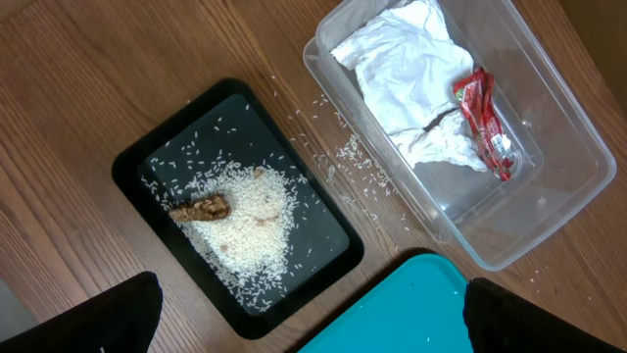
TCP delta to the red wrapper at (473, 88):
0.190 m right, 0.001 m up, 0.319 m forward.
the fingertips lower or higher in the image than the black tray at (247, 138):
Lower.
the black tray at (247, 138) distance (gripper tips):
0.326 m.
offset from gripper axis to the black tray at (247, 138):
0.086 m left, 0.059 m down.
